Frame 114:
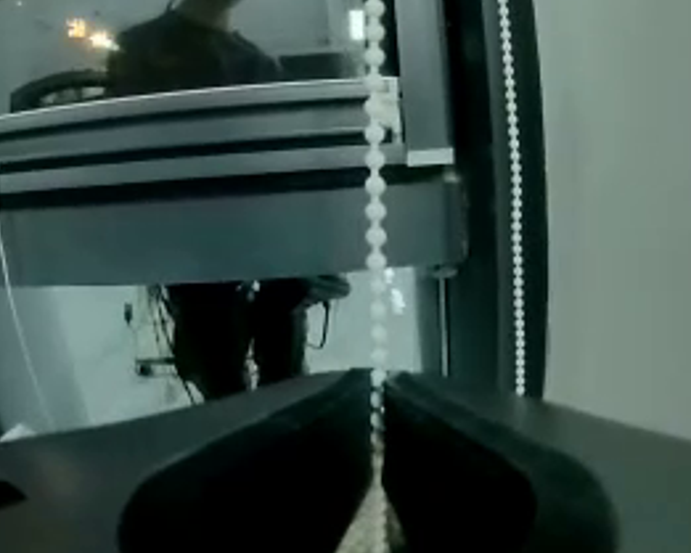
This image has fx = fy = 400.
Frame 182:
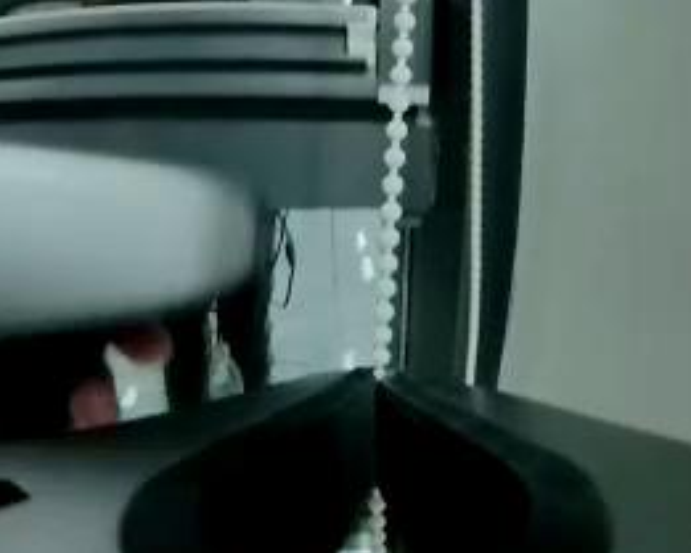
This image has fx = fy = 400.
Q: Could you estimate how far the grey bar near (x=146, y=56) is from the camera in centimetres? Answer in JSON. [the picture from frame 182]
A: {"value_cm": 20.9}
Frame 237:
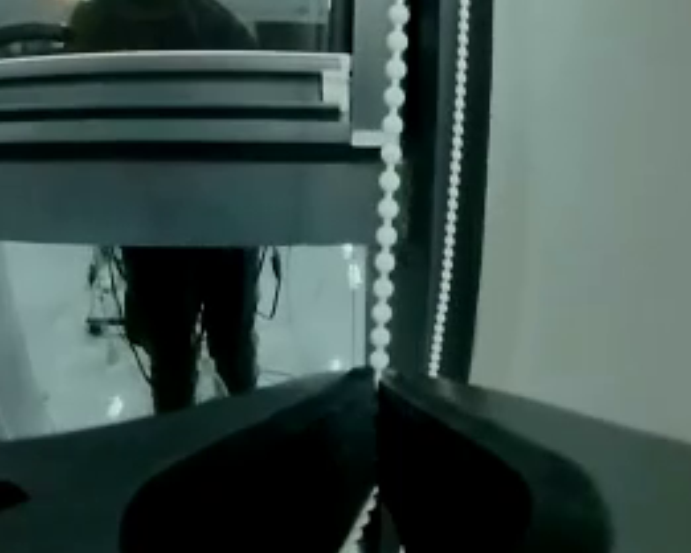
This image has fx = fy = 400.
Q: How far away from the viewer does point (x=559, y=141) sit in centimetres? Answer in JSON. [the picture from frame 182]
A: {"value_cm": 17.6}
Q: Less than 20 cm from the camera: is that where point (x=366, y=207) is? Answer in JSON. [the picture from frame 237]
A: {"value": false}
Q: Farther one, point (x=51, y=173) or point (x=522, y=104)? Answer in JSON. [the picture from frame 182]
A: {"value": "point (x=522, y=104)"}
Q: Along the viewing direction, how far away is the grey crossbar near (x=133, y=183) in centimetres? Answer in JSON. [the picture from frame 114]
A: {"value_cm": 25.7}
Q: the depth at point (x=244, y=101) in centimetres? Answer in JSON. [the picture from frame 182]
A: {"value_cm": 23.0}
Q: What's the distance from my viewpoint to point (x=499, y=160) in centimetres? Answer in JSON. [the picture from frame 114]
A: {"value_cm": 21.9}
